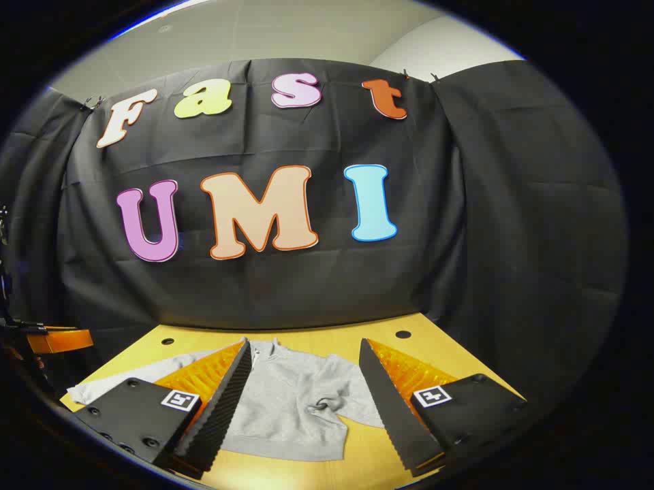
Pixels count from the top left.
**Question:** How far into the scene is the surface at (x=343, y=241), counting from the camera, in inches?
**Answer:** roughly 30.9 inches

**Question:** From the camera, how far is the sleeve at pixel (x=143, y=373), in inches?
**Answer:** roughly 12.9 inches

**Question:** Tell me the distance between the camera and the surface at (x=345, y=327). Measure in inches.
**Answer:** roughly 30.3 inches

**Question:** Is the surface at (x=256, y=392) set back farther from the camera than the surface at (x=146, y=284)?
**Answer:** no

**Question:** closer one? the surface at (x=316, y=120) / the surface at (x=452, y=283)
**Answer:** the surface at (x=316, y=120)

